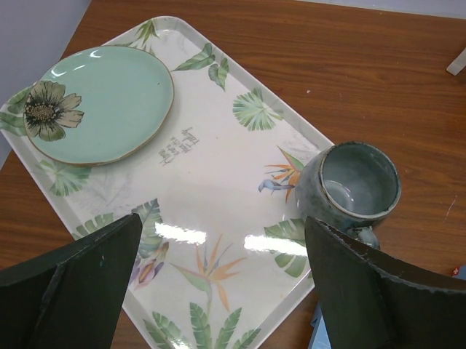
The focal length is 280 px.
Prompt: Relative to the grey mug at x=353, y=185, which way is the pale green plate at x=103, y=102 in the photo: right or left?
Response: left

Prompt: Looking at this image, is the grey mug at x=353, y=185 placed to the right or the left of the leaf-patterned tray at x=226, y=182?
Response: right

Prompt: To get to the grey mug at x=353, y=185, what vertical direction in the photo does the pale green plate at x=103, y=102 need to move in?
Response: down

